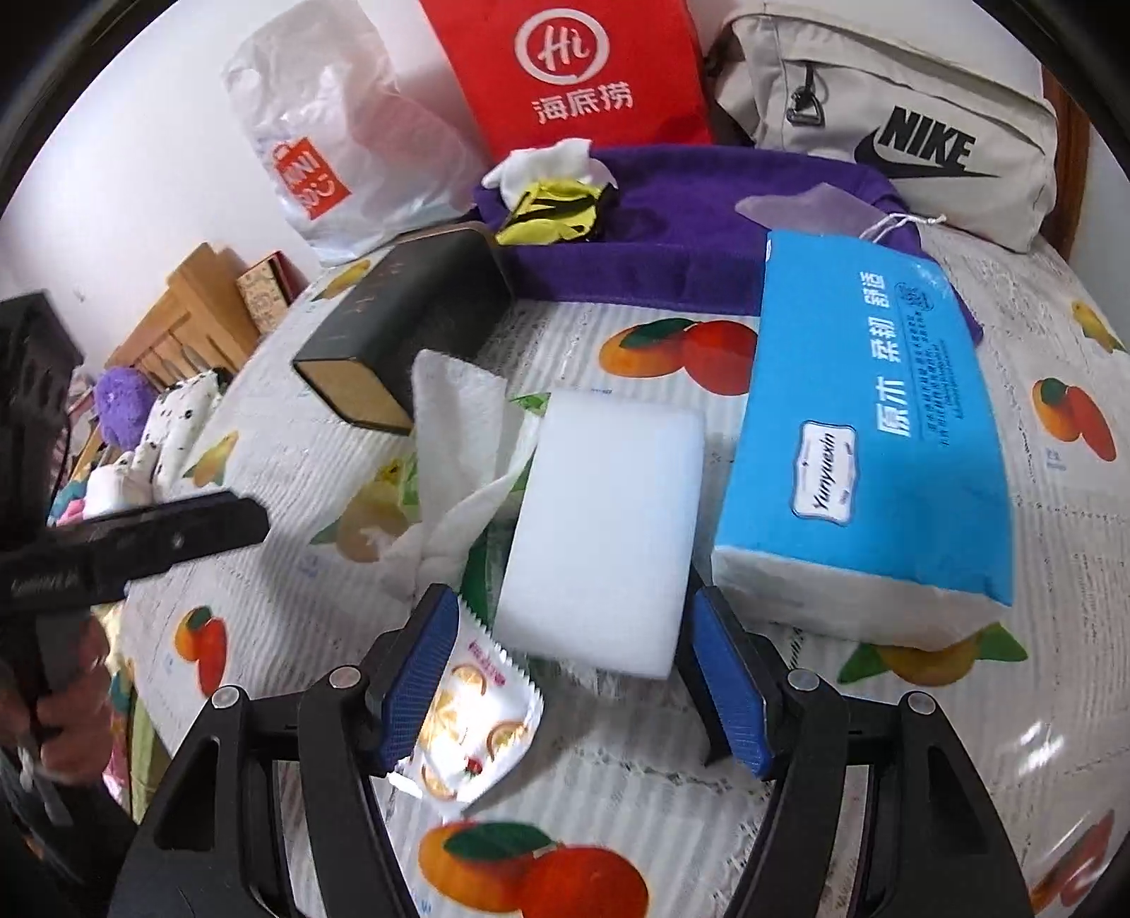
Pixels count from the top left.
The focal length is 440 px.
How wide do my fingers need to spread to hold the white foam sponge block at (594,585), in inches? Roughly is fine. 2 in.
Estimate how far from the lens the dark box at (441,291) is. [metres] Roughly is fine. 0.21 m.
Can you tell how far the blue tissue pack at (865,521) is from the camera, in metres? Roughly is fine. 0.08 m.
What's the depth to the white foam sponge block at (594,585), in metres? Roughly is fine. 0.11 m.
